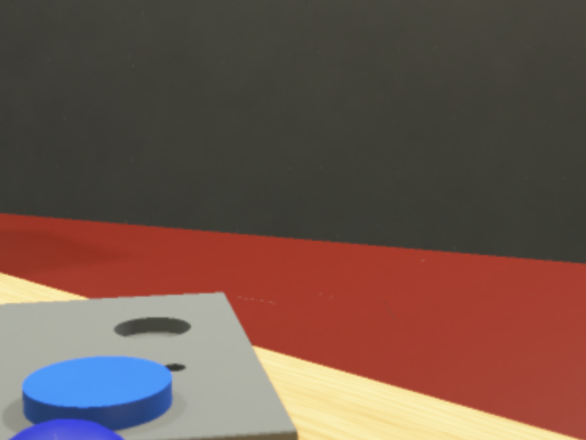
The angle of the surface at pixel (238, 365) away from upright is 90°.
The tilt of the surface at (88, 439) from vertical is 68°.
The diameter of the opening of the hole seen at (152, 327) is 3.1 cm.
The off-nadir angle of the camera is 80°.
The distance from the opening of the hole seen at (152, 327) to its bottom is 0.7 cm.
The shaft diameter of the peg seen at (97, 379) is 4.6 cm.
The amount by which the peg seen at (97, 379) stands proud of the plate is 0.8 cm.
